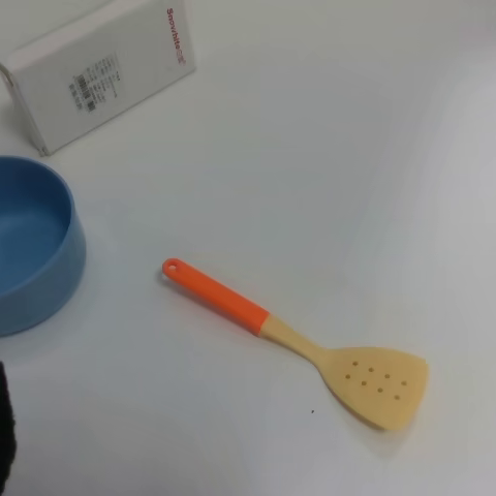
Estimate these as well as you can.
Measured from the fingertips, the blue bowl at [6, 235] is 37.3 cm away.
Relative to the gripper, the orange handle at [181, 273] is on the left.
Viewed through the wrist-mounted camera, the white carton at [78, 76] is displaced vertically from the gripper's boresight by 1.0 cm up.
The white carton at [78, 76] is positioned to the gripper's left.
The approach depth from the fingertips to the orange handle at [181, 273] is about 26.9 cm.
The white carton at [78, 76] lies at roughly 46.8 cm from the camera.
